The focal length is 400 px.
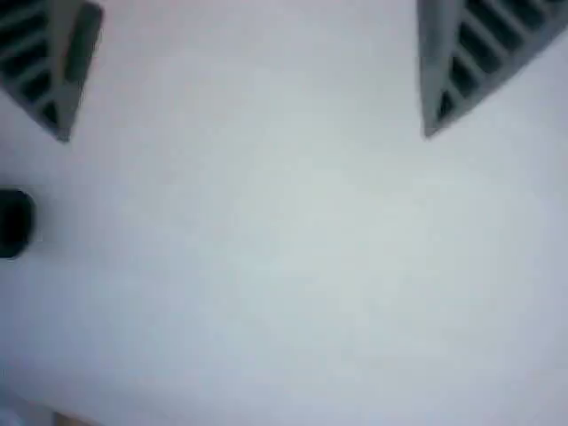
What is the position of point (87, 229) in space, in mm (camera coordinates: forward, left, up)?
(183, 85, -10)

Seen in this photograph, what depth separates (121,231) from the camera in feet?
0.61

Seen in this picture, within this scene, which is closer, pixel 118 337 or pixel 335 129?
pixel 118 337

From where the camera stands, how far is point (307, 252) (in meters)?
0.20

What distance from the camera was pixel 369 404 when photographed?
0.563ft

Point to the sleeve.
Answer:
(11, 224)

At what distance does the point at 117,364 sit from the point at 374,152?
171 mm

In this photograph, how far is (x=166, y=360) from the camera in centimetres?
16.4

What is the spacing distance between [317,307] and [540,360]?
11.3cm

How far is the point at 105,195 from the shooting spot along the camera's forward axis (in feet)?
0.63

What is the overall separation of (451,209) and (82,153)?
7.79 inches

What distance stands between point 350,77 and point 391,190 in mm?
81

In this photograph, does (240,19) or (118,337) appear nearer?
(118,337)

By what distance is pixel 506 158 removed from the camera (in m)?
0.25

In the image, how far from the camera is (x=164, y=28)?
0.24 m

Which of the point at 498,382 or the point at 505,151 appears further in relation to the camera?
the point at 505,151

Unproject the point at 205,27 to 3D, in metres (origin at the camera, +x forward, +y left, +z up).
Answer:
(0.251, 0.043, 0.112)

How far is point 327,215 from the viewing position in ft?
0.69
